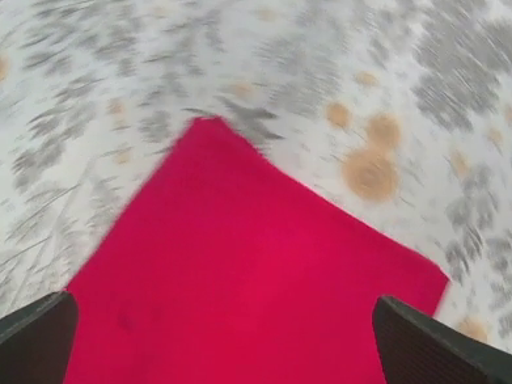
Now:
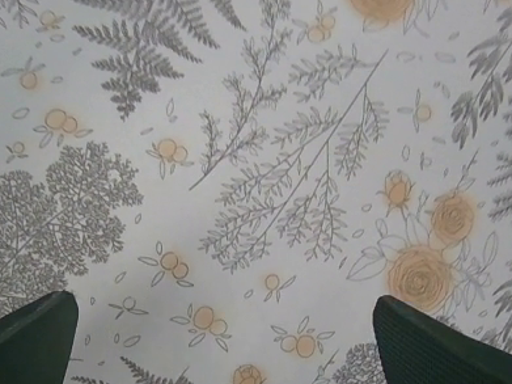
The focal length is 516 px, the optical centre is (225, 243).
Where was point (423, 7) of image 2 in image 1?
[405, 186]
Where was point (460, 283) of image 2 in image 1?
out of view
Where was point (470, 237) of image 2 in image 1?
hidden
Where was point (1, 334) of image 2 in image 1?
on the gripper
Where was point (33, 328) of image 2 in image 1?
on the gripper
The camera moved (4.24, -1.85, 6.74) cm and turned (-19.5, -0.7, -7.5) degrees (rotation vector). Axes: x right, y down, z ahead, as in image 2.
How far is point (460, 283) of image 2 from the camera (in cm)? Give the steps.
In image 1: out of view, so can't triangulate
Depth ≈ 30.5 cm
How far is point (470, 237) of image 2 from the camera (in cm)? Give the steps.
In image 1: hidden, so can't triangulate
Depth ≈ 30.5 cm
